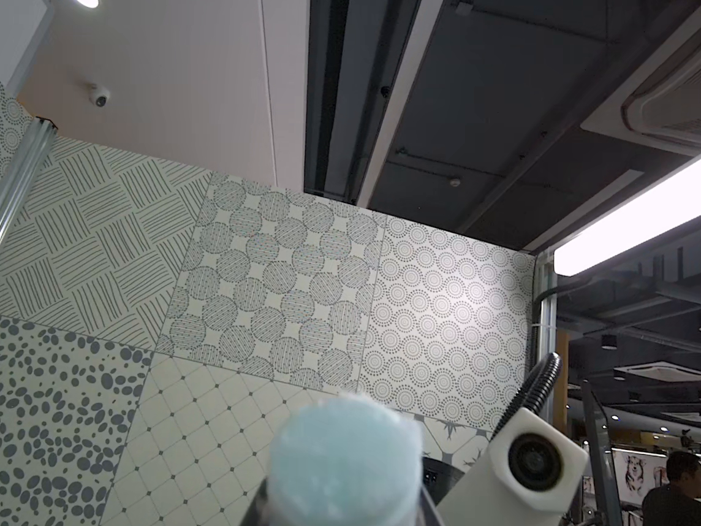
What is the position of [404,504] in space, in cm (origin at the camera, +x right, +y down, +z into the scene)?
(0.8, 3.4, 6.3)

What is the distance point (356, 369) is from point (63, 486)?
19.75 inches

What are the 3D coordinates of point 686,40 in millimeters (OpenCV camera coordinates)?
(1363, -844, 1718)

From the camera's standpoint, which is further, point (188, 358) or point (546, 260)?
point (546, 260)

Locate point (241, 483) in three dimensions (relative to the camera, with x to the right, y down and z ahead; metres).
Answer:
(-0.179, 0.337, 0.668)

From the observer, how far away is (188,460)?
0.669 m

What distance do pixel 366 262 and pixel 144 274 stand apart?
41.7 cm

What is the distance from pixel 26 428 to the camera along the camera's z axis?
2.160 ft

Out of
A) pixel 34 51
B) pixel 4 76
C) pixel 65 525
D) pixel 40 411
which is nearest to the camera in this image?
pixel 65 525

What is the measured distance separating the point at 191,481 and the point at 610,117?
8.018 ft

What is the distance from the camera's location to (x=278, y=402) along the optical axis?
71.5cm

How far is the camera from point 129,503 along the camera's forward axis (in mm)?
640

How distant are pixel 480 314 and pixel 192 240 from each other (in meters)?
0.578

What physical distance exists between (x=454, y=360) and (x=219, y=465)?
17.77 inches

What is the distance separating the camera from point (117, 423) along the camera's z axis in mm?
673

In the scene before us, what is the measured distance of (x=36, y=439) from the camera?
0.654 metres

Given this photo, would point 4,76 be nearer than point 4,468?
No

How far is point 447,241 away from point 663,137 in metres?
1.996

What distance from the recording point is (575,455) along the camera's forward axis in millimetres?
174

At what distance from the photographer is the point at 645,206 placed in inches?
23.50

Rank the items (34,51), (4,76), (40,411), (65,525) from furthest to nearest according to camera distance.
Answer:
1. (34,51)
2. (4,76)
3. (40,411)
4. (65,525)

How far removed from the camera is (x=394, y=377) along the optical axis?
759 millimetres

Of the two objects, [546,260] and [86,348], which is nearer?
[86,348]
